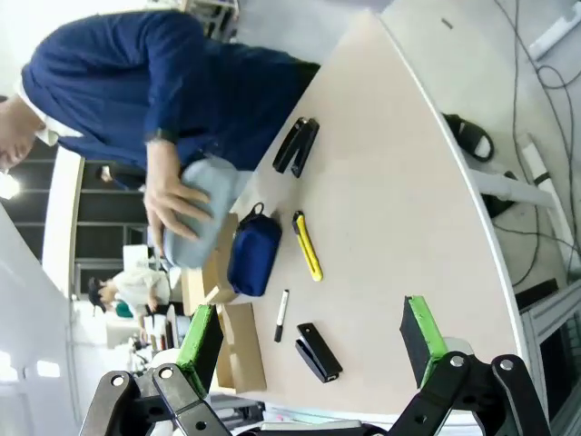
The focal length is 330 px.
which nearer the stapler at 319,351 vs the surface at 73,376 = stapler at 319,351
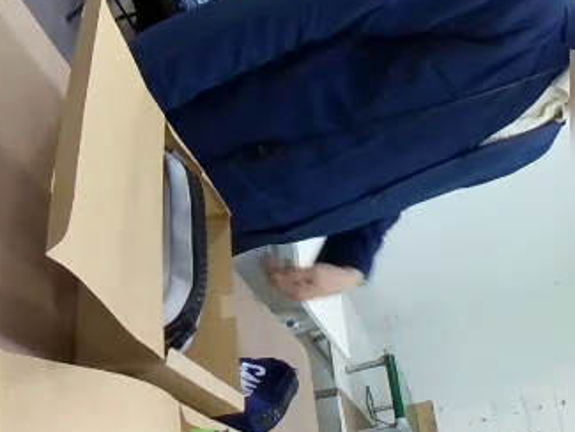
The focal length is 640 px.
which nearer the surface at 61,406 vs the surface at 206,57 = surface at 61,406
